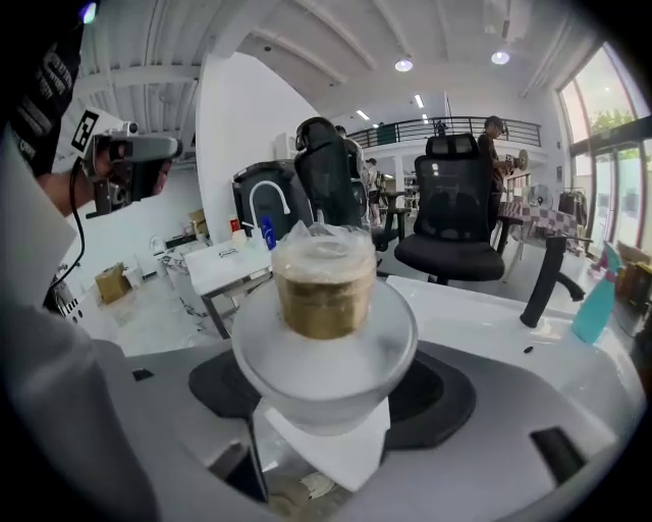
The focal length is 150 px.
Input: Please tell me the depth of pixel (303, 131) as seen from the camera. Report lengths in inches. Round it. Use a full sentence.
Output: Looking through the camera, pixel (303, 131) is about 27 in away.
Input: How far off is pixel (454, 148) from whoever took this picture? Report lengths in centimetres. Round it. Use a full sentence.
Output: The estimated depth of pixel (454, 148) from the camera is 71 cm.
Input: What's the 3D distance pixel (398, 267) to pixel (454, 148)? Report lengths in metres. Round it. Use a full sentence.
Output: The direct distance between pixel (398, 267) and pixel (454, 148) works out to 0.92 m.
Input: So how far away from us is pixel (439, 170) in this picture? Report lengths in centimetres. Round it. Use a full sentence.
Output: From the viewpoint of this photo, pixel (439, 170) is 81 cm away.
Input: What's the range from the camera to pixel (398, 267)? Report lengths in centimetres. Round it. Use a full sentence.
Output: Pixel (398, 267) has a depth from the camera of 103 cm.
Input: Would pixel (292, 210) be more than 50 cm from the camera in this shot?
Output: yes
